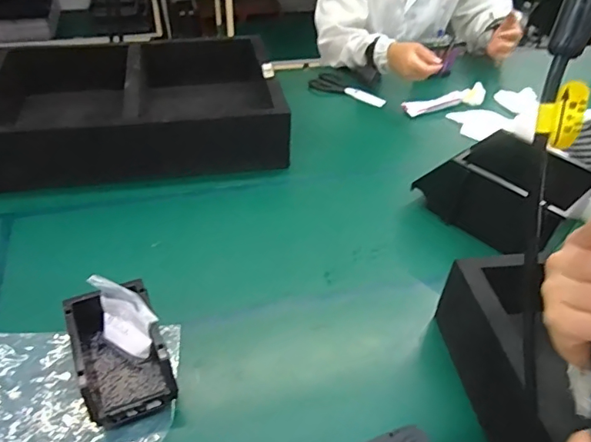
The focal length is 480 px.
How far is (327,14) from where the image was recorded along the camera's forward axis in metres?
1.362

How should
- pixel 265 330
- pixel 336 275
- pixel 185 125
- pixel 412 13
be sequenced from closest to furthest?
1. pixel 265 330
2. pixel 336 275
3. pixel 185 125
4. pixel 412 13

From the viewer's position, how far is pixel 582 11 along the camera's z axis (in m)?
0.266

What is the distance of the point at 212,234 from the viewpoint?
31.77 inches

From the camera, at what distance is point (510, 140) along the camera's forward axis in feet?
2.857

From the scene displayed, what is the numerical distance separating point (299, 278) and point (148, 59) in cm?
76.1

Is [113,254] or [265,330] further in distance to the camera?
[113,254]

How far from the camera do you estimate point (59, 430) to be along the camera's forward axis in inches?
21.23

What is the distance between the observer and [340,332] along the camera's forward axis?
0.683 meters

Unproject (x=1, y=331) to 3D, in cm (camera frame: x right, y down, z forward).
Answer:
(-41.7, 15.8, 66.2)

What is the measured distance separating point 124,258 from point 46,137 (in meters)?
0.265

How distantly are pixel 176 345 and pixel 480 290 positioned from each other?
1.336 feet

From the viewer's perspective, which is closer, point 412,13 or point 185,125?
point 185,125

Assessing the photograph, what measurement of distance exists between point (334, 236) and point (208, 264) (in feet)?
0.701

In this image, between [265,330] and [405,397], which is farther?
[265,330]

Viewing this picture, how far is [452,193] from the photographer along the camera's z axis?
2.832 feet

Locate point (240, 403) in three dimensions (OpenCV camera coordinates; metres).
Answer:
(-0.070, 0.231, 0.584)

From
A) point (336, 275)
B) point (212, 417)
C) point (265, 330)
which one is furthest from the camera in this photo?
point (336, 275)

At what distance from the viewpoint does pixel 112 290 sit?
0.595m

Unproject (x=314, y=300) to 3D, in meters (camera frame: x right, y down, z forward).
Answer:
(0.028, 0.124, 0.722)

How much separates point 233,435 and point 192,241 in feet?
1.131

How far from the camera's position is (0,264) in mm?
764

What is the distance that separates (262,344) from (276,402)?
0.093m
